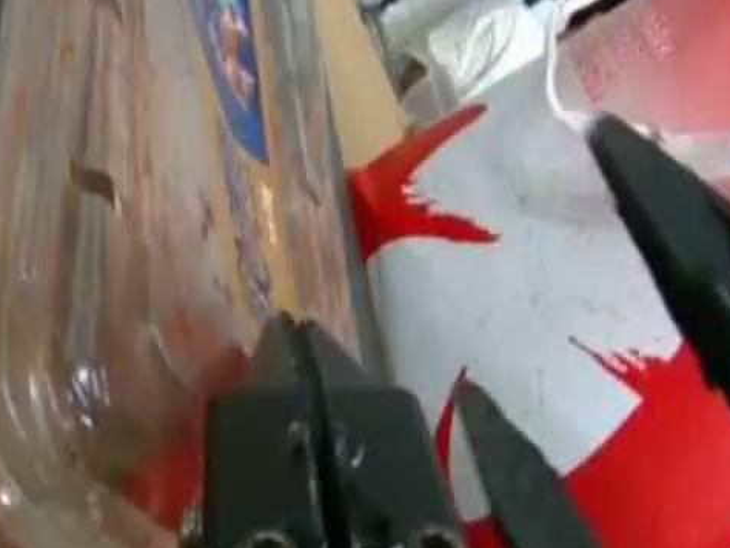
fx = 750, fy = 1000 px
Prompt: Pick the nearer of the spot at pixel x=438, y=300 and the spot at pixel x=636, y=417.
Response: the spot at pixel x=636, y=417

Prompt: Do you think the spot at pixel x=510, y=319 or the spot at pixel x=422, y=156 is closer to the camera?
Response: the spot at pixel x=510, y=319

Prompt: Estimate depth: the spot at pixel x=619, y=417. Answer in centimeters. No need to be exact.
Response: 29 centimetres

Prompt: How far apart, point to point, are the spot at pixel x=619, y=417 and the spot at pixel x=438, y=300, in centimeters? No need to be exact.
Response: 10 centimetres

